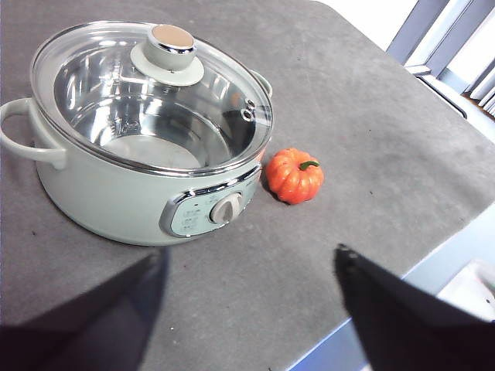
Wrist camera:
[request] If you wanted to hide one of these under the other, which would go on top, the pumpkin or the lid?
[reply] the lid
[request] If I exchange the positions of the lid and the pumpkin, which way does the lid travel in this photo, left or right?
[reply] right
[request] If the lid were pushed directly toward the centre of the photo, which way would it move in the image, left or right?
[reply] right
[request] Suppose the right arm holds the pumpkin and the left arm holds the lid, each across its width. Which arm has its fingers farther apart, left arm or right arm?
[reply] left arm
